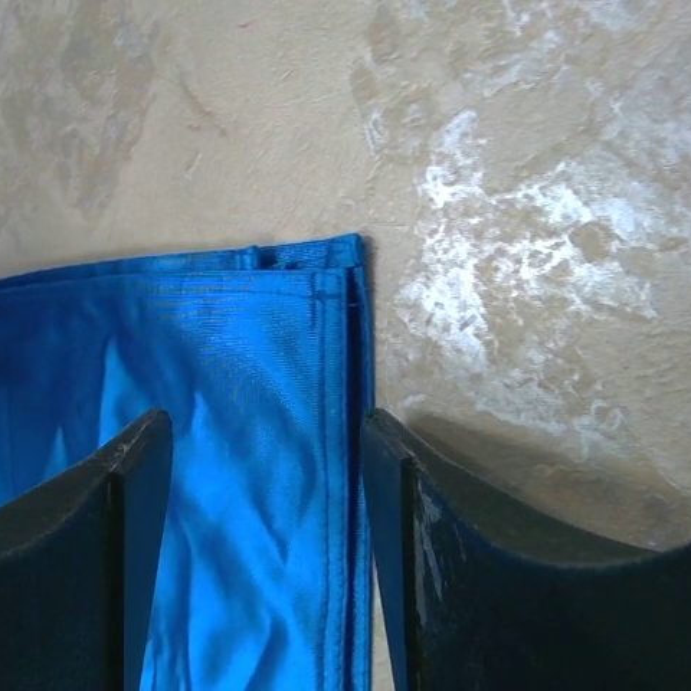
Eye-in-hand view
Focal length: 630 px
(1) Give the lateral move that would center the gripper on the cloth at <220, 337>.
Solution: Left by 1.4 cm
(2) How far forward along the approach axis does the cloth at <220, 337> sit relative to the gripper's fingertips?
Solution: 4.2 cm
